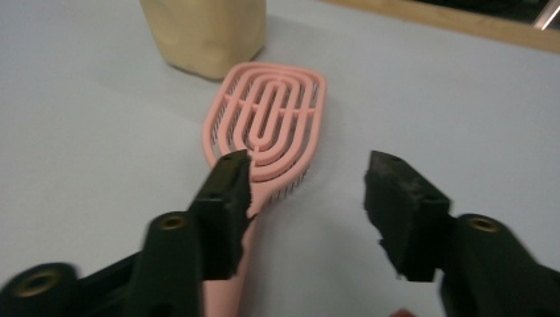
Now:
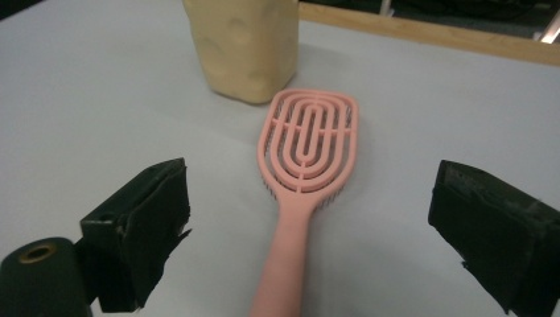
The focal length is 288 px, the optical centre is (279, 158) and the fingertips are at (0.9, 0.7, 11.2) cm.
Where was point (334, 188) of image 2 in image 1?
[290, 176]
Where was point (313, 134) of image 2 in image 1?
[272, 114]
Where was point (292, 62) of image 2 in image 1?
[258, 34]
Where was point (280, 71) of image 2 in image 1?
[242, 43]
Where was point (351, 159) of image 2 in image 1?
[313, 143]
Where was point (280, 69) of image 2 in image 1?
[242, 40]
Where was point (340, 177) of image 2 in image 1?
[297, 164]
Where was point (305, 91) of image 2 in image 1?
[268, 66]
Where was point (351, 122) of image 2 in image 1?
[317, 101]
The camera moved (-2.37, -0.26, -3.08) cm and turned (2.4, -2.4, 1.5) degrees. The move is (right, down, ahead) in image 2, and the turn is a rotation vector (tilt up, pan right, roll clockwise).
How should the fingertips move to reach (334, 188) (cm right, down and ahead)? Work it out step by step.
Match in image 1: (290, 176)
Lens distortion: small
Corrected for the turn = (290, 176) rotated by (-2.4, 2.4, -1.5) degrees = (303, 188)
Parallax in x = 303 - 334 = -31 px
Pixels from centre = 303 - 279 = 24 px
Depth = (focal length * move right - pixels from centre * move ahead) / parallax = (288 * (-2.37) - 24 * (-3.08)) / (-31) = (-682.56 - (-73.92)) / (-31) = -608.64 / (-31) = 19.6 cm
Right of the camera = (x - centre x) * depth / focal length = (334 - 279) * 19.6 / 288 = 3.7 cm
Down from the camera = (y - centre y) * depth / focal length = (188 - 158) * 19.6 / 288 = 2.0 cm
Offset = (right, down, depth) - fingertips = (3.7, 2.0, 19.6) - (0.9, 0.7, 11.2) = (2.8, 1.3, 8.4) cm
If I closed now, would that point be between the fingertips? no
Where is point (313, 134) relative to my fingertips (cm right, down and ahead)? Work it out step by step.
Match in image 1: (272, 114)
Lens distortion: small
Corrected for the turn = (272, 114) rotated by (-2.4, 2.4, -1.5) degrees = (283, 126)
Parallax in x = 283 - 313 = -30 px
Pixels from centre = 283 - 279 = 4 px
Depth = (focal length * move right - pixels from centre * move ahead) / parallax = (288 * (-2.37) - 4 * (-3.08)) / (-30) = (-682.56 - (-12.32)) / (-30) = -670.24 / (-30) = 22.3 cm
Right of the camera = (x - centre x) * depth / focal length = (313 - 279) * 22.3 / 288 = 2.6 cm
Down from the camera = (y - centre y) * depth / focal length = (134 - 158) * 22.3 / 288 = -1.9 cm
Offset = (right, down, depth) - fingertips = (2.6, -1.9, 22.3) - (0.9, 0.7, 11.2) = (1.7, -2.6, 11.1) cm
If I closed now, would that point be between the fingertips? no
